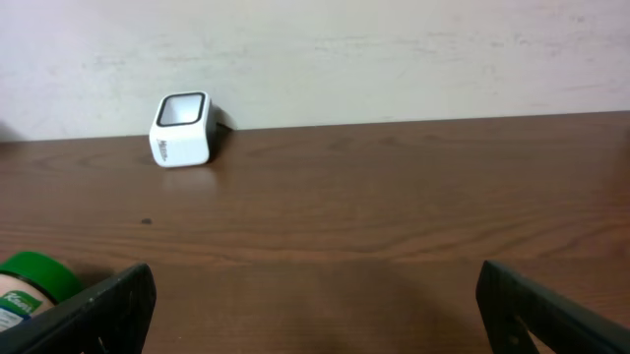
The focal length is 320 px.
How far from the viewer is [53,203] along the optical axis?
460mm

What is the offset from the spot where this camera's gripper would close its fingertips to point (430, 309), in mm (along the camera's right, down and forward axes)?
(99, 77, 171)

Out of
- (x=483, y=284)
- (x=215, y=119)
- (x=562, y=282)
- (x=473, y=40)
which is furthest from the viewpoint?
(x=215, y=119)

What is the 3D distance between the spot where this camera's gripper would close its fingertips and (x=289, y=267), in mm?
230

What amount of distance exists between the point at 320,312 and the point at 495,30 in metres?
0.52

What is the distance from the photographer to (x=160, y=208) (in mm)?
423

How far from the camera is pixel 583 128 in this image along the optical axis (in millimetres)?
518

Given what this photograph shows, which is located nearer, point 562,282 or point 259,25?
point 562,282

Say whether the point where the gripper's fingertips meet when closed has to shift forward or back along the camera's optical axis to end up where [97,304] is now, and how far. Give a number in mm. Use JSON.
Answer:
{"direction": "back", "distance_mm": 23}

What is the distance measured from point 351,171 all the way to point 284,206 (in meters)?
0.12

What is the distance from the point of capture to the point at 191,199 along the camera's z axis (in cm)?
43.8

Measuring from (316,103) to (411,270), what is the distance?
377 mm

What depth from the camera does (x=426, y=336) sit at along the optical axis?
0.805 ft

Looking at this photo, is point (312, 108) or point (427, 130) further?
point (312, 108)

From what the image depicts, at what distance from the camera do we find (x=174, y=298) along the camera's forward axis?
0.30 meters

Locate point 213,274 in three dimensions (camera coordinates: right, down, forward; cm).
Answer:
(-9.9, 9.9, 31.8)

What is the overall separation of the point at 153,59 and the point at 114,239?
34.1cm

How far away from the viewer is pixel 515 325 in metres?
0.08

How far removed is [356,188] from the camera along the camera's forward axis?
1.393ft

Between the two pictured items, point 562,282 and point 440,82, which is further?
point 440,82

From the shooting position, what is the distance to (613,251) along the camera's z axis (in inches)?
11.85

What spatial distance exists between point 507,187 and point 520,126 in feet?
0.68

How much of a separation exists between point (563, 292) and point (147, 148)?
2.075 ft

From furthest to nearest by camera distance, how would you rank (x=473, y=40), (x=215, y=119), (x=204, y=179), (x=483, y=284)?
1. (x=215, y=119)
2. (x=473, y=40)
3. (x=204, y=179)
4. (x=483, y=284)

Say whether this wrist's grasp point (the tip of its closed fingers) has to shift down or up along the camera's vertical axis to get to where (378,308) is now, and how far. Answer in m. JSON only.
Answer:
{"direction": "down", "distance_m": 0.078}

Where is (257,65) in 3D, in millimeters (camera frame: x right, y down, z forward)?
(-96, -194, 561)

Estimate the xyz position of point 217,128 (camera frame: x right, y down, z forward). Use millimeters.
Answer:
(-186, -93, 626)
